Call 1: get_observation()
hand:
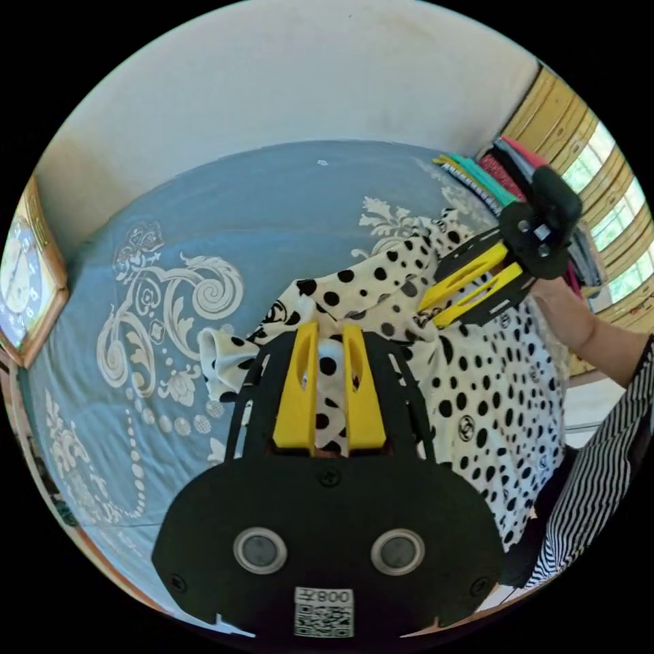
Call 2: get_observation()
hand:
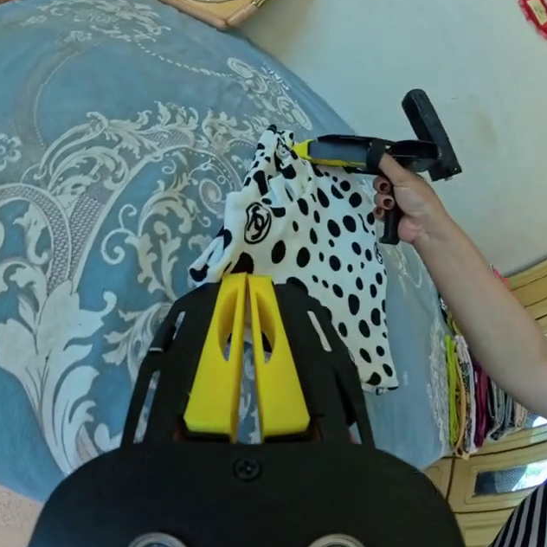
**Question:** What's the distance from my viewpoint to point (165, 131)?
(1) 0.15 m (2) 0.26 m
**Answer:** 2

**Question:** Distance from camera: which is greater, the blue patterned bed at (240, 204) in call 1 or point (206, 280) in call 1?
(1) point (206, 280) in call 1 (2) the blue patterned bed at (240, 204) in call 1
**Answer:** 2

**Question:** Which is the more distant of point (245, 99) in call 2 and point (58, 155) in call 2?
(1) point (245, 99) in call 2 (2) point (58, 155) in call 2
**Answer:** 1

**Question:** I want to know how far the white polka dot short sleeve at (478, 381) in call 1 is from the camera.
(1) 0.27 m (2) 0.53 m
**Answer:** 1

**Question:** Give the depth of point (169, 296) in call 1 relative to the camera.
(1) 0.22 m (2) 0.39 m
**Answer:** 1

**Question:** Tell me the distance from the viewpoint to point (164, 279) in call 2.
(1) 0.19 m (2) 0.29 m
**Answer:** 1

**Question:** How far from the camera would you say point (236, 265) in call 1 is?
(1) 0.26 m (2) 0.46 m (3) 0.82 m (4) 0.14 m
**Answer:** 1

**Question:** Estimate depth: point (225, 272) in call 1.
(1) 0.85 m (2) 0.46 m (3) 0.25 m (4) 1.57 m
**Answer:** 3

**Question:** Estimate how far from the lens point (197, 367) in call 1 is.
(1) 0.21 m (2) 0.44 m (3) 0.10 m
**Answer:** 1

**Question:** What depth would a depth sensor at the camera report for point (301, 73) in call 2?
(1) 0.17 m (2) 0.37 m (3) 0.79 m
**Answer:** 3

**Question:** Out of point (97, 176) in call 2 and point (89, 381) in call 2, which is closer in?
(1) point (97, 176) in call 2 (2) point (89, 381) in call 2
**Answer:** 2

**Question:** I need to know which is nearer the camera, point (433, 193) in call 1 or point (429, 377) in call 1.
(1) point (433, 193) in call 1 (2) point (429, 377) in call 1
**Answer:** 2

